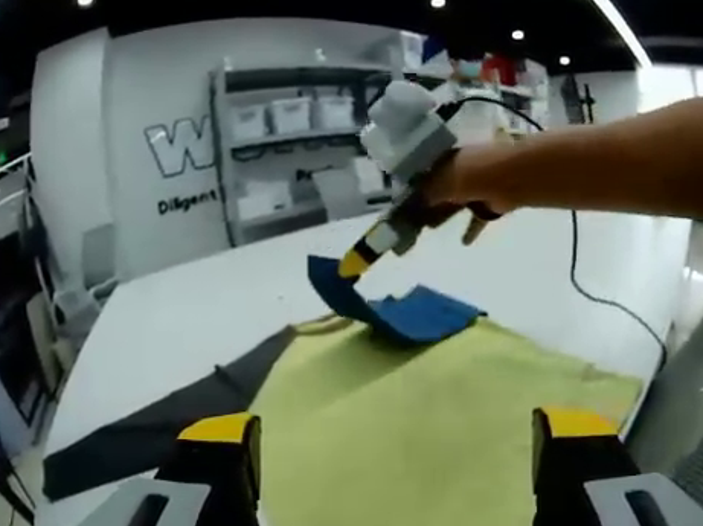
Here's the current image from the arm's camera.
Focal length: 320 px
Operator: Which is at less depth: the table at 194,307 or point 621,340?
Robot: point 621,340
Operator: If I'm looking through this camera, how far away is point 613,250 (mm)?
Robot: 595
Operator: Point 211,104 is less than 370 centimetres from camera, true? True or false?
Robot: True.
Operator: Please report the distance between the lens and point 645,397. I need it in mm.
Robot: 210
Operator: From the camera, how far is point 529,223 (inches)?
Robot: 36.8
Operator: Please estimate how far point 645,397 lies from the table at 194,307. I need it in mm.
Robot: 787
